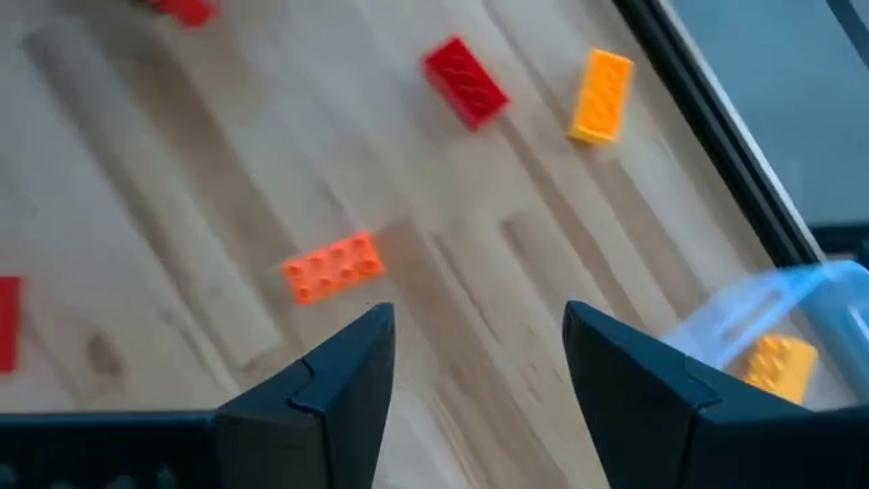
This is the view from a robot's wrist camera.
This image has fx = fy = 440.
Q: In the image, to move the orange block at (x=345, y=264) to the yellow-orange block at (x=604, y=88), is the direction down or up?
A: up
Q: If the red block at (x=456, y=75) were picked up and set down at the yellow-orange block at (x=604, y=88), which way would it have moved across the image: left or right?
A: right
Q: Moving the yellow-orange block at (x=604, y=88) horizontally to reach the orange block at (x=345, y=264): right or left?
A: left
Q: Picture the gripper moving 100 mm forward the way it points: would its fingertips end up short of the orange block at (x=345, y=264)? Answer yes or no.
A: yes
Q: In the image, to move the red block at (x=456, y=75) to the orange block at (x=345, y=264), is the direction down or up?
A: down
